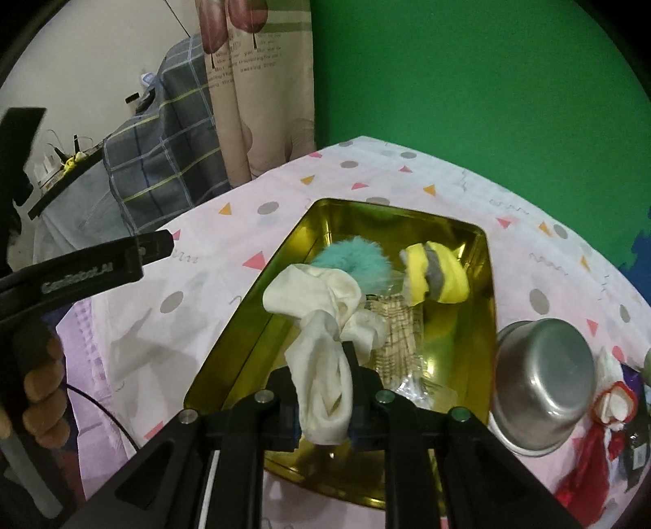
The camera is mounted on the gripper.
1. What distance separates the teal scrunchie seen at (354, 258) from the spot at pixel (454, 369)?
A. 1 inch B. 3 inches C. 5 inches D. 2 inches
C.
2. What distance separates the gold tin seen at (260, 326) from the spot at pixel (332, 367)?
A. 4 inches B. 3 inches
A.
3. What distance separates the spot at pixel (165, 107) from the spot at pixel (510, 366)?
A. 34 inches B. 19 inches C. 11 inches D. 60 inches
A.
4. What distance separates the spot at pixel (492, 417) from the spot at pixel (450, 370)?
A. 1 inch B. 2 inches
B.
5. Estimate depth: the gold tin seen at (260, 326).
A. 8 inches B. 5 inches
A.
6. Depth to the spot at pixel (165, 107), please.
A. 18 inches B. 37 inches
A.
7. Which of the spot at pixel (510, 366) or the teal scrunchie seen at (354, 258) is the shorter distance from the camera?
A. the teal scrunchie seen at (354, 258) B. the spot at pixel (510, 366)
B.
